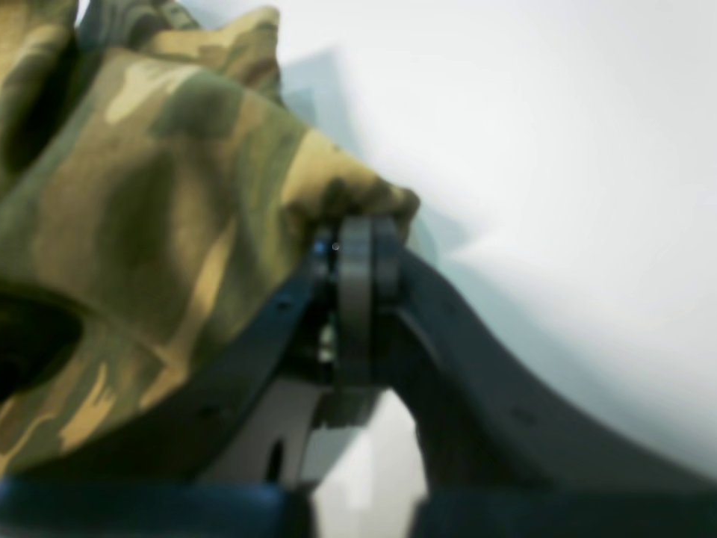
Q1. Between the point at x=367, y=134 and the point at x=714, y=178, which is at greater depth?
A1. The point at x=367, y=134

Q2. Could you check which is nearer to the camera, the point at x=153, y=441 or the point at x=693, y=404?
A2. The point at x=153, y=441

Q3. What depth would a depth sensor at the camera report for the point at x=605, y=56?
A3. ~11.8cm

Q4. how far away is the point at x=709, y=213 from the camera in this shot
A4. ~10.1cm

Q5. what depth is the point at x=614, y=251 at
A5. ~10.9cm

